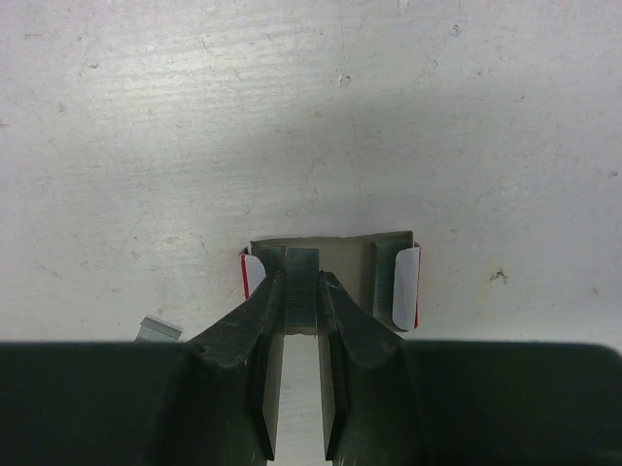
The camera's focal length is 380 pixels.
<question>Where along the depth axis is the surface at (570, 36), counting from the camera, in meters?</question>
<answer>0.138 m</answer>
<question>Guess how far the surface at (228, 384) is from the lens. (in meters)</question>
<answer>0.046 m</answer>
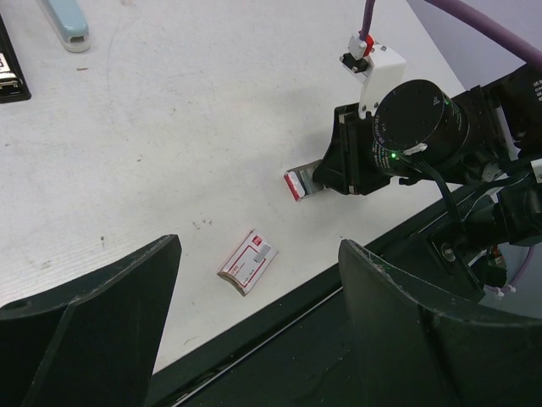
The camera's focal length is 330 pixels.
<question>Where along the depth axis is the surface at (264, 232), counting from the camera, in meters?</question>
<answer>0.409 m</answer>
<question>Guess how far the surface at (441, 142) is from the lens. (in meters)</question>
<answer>0.242 m</answer>
